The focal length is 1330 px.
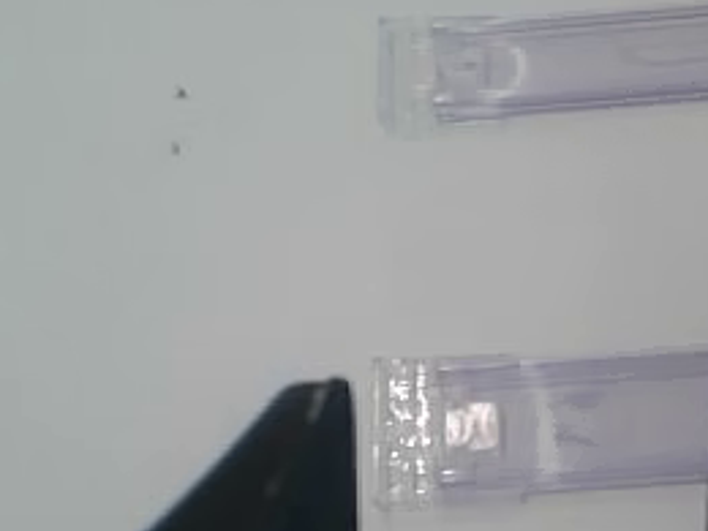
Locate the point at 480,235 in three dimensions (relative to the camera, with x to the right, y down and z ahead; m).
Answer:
(0.034, -0.008, 0.363)

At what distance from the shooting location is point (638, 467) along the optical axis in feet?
1.058

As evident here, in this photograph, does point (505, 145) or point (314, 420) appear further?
point (505, 145)

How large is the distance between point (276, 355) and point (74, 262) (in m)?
0.067

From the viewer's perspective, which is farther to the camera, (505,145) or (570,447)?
(505,145)

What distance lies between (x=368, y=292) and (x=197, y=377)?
49 millimetres

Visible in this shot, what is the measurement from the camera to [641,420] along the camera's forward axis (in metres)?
0.328

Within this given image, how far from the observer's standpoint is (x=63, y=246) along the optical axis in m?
0.386

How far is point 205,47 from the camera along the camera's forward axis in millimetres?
413

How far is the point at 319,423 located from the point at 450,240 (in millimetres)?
259

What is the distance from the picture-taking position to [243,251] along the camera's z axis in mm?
374

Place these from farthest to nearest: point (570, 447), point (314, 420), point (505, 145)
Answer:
point (505, 145) > point (570, 447) > point (314, 420)

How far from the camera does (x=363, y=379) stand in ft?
1.141

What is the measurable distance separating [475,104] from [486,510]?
0.120 metres

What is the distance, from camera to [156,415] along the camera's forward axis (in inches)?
13.96

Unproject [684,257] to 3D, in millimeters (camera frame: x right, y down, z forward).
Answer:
(87, -2, 348)

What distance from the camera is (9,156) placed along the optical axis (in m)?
0.406

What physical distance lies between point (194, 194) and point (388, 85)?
0.064m

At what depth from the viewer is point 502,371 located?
34.2 centimetres

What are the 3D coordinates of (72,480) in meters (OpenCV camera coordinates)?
(-0.068, 0.052, 0.350)

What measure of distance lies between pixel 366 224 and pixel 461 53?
0.209ft

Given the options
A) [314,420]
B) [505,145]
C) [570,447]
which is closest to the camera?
[314,420]
